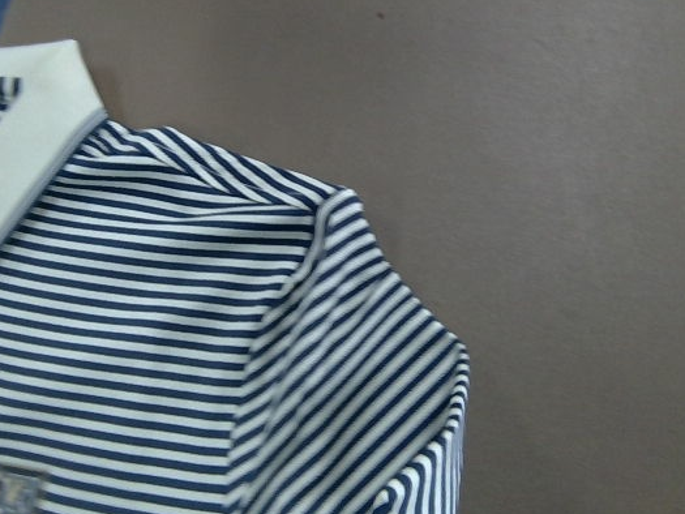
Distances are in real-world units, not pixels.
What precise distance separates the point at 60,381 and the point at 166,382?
42mm

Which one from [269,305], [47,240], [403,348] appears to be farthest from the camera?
[47,240]

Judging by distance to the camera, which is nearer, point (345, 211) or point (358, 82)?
point (345, 211)

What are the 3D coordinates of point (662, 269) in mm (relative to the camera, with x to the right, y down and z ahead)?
(116, 4, 222)

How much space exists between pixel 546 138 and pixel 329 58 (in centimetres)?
9.6

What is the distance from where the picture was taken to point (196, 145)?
9.56 inches

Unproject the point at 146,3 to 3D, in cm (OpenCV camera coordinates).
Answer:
(-9.1, -11.8, 27.4)

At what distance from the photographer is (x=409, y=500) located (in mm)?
160

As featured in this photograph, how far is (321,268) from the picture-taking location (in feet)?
0.70

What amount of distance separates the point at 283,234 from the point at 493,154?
0.291 feet

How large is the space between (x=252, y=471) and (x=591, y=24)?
8.64 inches

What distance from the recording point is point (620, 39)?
0.807 feet

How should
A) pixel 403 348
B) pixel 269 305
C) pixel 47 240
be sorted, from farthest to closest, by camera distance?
pixel 47 240 → pixel 269 305 → pixel 403 348

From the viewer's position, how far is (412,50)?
254mm

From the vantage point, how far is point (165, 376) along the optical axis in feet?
0.73

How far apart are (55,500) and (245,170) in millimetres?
138

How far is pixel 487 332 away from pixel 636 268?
59 mm

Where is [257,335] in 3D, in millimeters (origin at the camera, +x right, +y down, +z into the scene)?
(-31, 29, 221)

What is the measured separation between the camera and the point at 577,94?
242 mm

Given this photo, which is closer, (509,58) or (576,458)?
(576,458)

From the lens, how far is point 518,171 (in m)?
0.24

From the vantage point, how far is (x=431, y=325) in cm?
20.3

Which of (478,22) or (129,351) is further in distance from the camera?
(478,22)
